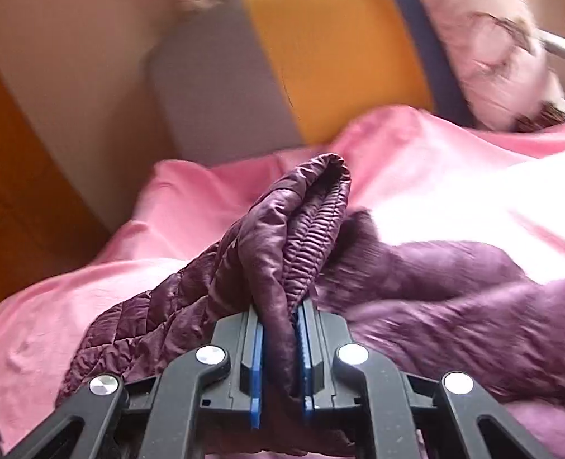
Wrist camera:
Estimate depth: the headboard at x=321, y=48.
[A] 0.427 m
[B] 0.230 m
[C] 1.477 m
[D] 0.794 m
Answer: D
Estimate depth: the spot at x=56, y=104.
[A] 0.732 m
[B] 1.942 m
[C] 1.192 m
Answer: C
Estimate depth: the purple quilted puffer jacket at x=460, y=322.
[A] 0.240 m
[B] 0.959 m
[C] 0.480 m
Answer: A
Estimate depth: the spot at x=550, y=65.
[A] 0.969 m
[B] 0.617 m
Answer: B
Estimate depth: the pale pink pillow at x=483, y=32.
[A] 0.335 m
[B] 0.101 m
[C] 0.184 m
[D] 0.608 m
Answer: D
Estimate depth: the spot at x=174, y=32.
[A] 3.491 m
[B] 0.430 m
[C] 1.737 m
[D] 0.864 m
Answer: D
